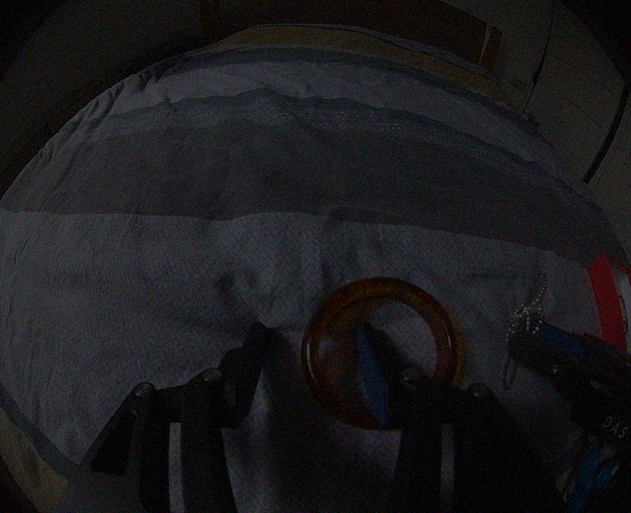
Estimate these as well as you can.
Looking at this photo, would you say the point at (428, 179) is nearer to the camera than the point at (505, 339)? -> Nope
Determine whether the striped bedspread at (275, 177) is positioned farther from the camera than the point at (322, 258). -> Yep
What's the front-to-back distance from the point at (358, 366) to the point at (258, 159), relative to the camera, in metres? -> Approximately 0.081 metres
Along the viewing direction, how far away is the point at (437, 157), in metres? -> Approximately 0.208 metres
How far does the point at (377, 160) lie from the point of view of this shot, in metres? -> Approximately 0.190 metres
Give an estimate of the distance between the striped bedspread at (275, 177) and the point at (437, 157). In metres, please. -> Approximately 0.167 metres
